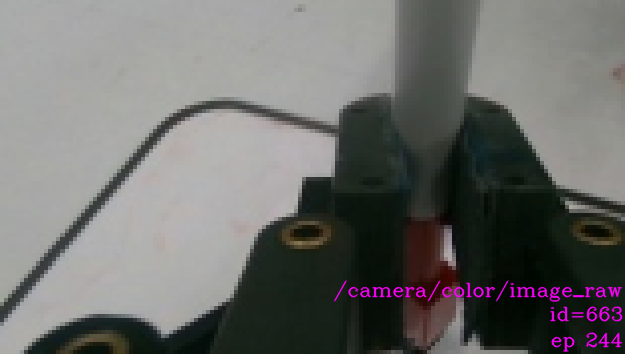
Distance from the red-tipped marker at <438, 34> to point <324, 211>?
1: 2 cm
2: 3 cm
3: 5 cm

2: 3 cm

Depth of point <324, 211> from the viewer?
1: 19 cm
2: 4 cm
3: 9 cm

3: 9 cm

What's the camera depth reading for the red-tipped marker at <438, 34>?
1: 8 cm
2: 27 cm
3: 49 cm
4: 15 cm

1: 8 cm

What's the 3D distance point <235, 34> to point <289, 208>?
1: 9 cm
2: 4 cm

1: 9 cm

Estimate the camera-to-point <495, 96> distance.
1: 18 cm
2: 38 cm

1: 18 cm

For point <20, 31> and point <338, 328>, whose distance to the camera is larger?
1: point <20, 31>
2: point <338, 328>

1: point <20, 31>

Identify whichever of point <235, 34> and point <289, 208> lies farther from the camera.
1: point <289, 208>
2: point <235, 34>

2: point <235, 34>

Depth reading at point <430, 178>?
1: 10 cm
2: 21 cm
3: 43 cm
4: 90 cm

1: 10 cm

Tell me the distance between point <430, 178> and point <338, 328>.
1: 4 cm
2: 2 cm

1: 4 cm

